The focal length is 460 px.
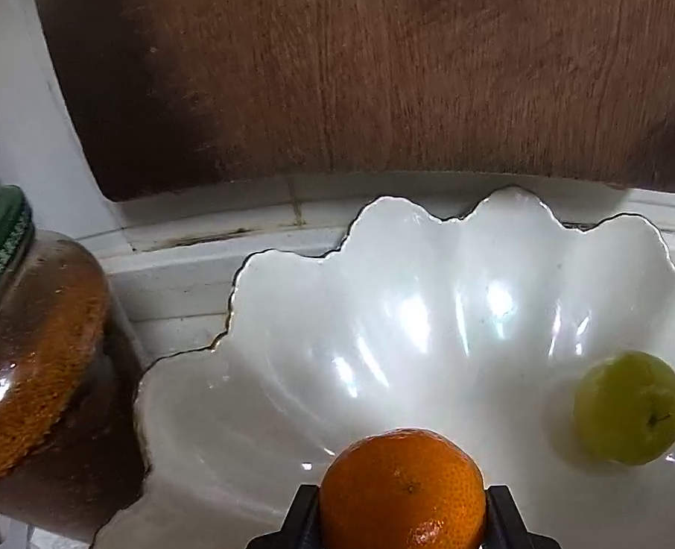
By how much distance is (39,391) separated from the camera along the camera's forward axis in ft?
0.366

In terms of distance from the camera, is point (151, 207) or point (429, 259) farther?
point (151, 207)

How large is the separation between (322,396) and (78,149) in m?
0.179

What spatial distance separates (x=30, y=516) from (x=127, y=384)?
6.5cm

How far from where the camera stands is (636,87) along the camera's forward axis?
0.445 feet

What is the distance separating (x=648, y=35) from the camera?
0.397 ft

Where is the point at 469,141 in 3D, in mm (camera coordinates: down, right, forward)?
(-53, 48, 166)

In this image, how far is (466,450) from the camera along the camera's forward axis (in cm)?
17.7

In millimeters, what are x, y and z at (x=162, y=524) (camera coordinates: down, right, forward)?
(76, -60, 125)

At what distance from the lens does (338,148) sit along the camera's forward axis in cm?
17.4

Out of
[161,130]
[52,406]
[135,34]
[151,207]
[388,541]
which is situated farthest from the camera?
[151,207]

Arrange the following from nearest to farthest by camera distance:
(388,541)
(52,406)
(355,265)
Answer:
(388,541) < (52,406) < (355,265)

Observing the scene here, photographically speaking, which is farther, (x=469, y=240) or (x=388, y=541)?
(x=469, y=240)

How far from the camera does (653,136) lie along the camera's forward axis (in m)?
0.147

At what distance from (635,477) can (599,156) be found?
0.452 ft

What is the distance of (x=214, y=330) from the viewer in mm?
263

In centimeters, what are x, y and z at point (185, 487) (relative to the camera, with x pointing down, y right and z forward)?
(6.9, -5.4, 13.9)

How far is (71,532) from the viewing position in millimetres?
144

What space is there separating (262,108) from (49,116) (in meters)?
0.125

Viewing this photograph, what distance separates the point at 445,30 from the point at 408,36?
0.013 metres

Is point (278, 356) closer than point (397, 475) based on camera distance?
No

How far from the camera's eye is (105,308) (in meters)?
0.142

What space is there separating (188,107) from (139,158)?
3.3cm
